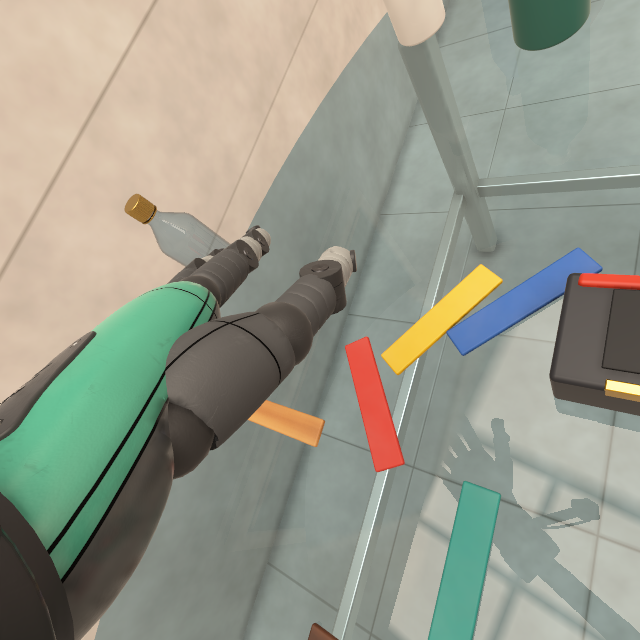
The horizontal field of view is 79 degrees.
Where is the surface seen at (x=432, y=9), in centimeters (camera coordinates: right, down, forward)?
(14.7, -40.6, 50.6)

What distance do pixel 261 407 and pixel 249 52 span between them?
82.3 centimetres

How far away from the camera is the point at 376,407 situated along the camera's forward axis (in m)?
0.366

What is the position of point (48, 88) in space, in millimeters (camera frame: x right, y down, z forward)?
(-408, -348, 581)

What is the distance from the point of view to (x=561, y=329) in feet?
0.855

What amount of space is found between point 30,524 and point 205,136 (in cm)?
87.1

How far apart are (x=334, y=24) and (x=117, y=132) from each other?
2.505 ft

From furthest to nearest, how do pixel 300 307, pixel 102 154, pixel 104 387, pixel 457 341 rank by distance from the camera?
1. pixel 102 154
2. pixel 457 341
3. pixel 300 307
4. pixel 104 387

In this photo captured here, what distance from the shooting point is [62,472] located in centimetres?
6.7

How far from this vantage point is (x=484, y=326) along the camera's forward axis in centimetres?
34.2

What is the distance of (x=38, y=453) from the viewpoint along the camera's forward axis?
6.8 centimetres

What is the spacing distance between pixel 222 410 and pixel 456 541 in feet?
0.903

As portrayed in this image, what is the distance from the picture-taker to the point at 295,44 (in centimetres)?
97.5

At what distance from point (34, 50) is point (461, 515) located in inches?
31.44

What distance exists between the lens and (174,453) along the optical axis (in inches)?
3.53

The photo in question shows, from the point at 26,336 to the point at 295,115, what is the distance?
793 mm

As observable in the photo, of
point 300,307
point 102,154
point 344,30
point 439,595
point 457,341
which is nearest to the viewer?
point 300,307

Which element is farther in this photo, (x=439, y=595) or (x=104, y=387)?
(x=439, y=595)

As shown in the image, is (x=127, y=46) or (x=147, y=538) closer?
(x=147, y=538)

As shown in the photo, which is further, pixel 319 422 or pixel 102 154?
pixel 102 154

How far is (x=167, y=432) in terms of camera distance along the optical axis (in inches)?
3.42

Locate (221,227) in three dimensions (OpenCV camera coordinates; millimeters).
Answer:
(-220, -206, 863)

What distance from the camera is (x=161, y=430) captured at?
0.085 meters
